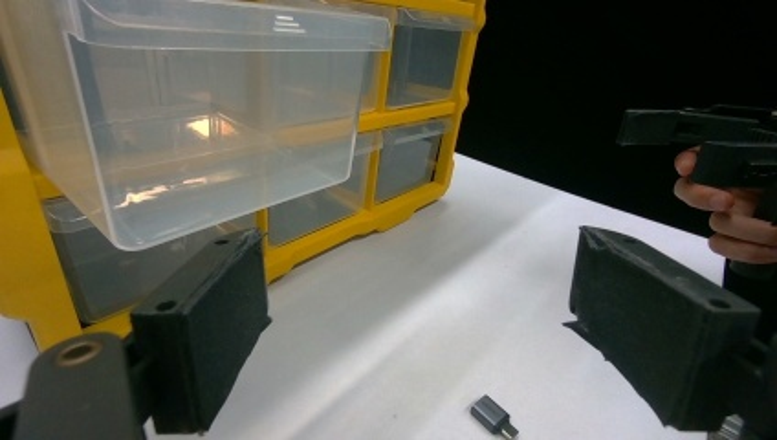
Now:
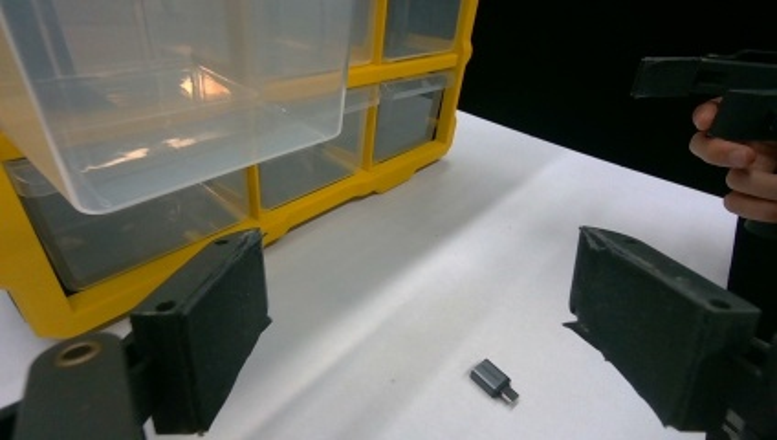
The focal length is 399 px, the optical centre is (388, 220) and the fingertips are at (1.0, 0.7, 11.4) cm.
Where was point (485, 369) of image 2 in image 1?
[485, 405]
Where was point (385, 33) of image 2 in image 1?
[389, 83]
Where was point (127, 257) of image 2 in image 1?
[137, 293]
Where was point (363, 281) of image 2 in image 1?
[366, 317]
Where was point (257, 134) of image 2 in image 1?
[270, 177]
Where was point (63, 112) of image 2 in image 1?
[103, 154]
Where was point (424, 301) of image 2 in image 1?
[424, 337]
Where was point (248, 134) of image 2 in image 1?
[261, 177]
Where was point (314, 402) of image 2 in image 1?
[319, 436]
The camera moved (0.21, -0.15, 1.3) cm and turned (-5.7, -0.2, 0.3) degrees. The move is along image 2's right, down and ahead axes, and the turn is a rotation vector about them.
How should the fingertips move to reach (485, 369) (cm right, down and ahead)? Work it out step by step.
Match in image 1: (485, 405)
Lens distortion: small, but there's too little parallax to triangulate reliably
Estimated depth ~ 22.8 cm
Right of the camera = (x - centre x) * depth / focal length = (485 - 388) * 22.8 / 399 = 5.5 cm
Down from the camera = (y - centre y) * depth / focal length = (369 - 220) * 22.8 / 399 = 8.5 cm
Offset = (right, down, depth) - fingertips = (5.5, 8.5, 22.8) - (1.0, 0.7, 11.4) = (4.5, 7.8, 11.4) cm
Would closing now pinch that exact spot? no
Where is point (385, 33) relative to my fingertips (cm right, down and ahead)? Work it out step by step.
Match in image 1: (389, 83)
Lens distortion: small
Corrected for the turn = (389, 83) rotated by (5.7, 0.2, -0.3) degrees = (390, 37)
Parallax in x = 390 - 385 = 5 px, too small to triangulate
Estimated depth ~ 31.4 cm
Right of the camera = (x - centre x) * depth / focal length = (385 - 388) * 31.4 / 399 = -0.2 cm
Down from the camera = (y - centre y) * depth / focal length = (33 - 220) * 31.4 / 399 = -14.7 cm
Offset = (right, down, depth) - fingertips = (-0.2, -14.7, 31.4) - (1.0, 0.7, 11.4) = (-1.2, -15.4, 20.0) cm
Would closing now pinch that exact spot? no
